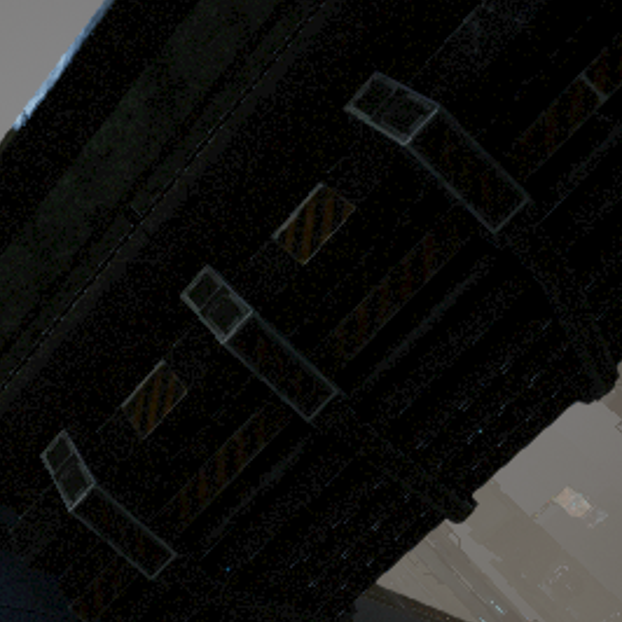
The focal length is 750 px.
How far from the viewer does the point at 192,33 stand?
15.4ft

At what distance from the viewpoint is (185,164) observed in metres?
4.83

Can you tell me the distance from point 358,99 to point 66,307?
7.04 ft

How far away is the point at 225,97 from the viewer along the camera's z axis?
5050mm

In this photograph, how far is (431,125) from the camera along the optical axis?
412 centimetres

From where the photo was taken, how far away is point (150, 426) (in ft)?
14.0

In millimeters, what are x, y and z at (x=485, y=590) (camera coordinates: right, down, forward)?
(11690, 19257, 51681)

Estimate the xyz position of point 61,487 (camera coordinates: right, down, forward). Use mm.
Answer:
(-1495, 1046, 4210)

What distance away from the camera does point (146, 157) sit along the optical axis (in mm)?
4913

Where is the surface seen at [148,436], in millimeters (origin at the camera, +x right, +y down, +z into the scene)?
(-957, 728, 4242)

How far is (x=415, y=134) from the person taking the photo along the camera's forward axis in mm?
4114

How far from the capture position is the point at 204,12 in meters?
4.66

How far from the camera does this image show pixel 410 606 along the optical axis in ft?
48.7
